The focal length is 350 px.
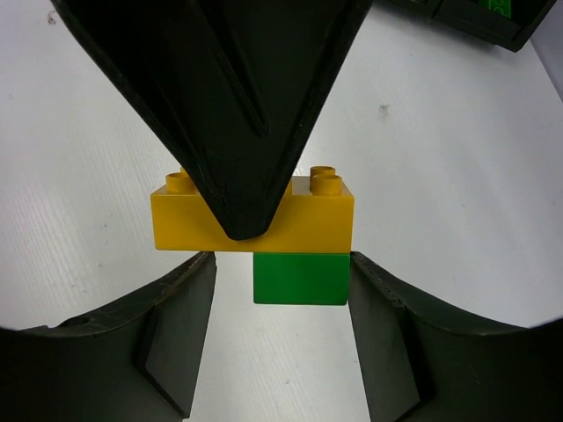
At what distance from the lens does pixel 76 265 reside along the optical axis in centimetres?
29.9

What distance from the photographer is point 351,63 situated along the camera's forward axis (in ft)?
1.304

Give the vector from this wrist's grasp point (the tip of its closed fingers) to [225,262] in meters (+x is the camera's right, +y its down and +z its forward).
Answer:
(-0.049, 0.029, 0.176)

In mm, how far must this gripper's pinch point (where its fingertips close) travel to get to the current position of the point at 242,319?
189

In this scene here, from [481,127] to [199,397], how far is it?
0.428m

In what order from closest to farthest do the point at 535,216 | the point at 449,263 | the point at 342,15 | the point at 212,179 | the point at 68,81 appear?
the point at 342,15, the point at 212,179, the point at 68,81, the point at 449,263, the point at 535,216

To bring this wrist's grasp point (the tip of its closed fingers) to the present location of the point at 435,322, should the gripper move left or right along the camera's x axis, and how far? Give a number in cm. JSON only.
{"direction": "right", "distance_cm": 3.3}

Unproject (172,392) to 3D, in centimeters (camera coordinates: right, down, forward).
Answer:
(-2.8, 4.9, 9.2)

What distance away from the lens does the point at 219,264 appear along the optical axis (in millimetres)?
323

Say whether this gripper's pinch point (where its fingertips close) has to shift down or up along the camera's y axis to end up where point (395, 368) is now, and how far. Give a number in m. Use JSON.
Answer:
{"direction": "down", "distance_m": 0.017}

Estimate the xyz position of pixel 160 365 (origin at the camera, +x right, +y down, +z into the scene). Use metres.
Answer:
(-0.029, 0.038, 0.084)

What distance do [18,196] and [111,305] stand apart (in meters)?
0.284

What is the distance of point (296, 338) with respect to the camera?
1.063ft

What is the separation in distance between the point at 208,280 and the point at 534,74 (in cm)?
52.6

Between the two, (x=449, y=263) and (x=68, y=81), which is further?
(x=449, y=263)

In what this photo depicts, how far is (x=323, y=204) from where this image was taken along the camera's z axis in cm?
10.0

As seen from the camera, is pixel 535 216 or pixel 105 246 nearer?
pixel 105 246

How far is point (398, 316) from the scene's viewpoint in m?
0.080

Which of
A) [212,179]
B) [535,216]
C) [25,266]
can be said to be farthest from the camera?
[535,216]

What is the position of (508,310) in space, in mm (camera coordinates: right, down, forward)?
(253, 111, 376)

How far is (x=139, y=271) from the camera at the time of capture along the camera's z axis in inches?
12.13

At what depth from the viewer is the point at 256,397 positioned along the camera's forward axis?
1.006ft

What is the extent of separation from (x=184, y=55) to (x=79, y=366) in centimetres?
5.9

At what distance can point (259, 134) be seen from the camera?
3.13 inches

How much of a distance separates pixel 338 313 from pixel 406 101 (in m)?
0.254
